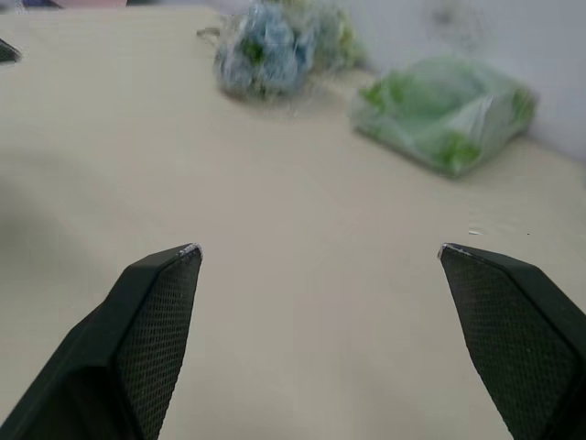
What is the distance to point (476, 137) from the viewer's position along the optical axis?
0.371m

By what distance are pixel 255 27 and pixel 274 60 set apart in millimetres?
41

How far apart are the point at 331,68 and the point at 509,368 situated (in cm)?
55.1

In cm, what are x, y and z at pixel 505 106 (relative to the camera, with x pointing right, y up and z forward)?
(24.2, 12.8, 40.1)

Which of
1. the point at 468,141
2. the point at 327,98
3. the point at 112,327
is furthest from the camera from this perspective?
the point at 327,98

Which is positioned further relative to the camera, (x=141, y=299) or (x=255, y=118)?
(x=255, y=118)

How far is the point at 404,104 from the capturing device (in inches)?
15.83

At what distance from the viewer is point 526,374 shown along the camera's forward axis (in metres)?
0.067

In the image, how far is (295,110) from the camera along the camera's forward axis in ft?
1.460

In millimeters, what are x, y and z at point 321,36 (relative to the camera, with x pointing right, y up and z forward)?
(40, 245, 476)

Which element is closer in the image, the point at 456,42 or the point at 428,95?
the point at 428,95

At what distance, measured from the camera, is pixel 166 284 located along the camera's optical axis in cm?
7.6

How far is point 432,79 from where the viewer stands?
0.399 m

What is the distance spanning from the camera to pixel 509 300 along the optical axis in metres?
0.071

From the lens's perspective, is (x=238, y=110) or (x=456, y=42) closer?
(x=238, y=110)

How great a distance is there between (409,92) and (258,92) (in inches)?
7.04

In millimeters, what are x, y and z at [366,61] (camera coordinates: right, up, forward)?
(130, 275, 622)

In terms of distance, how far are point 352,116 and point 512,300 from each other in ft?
1.271

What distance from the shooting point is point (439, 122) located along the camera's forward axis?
38.1 centimetres

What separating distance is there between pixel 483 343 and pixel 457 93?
37.5 centimetres

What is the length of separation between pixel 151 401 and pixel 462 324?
75mm

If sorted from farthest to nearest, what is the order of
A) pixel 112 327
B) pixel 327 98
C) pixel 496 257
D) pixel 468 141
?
pixel 327 98, pixel 468 141, pixel 496 257, pixel 112 327

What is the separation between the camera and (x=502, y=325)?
2.90 inches
